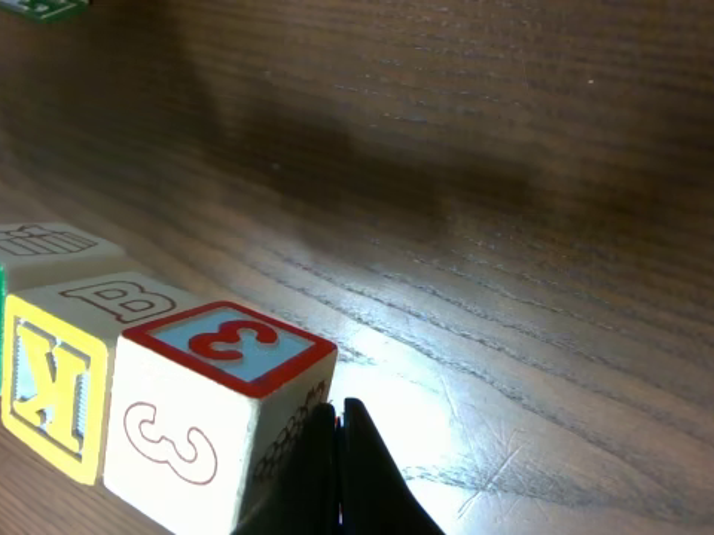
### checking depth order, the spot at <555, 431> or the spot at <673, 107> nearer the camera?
spot at <673, 107>

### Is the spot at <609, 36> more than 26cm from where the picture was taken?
no

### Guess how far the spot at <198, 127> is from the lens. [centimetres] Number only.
18

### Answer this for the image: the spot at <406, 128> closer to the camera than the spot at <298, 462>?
no

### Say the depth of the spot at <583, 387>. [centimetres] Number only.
15

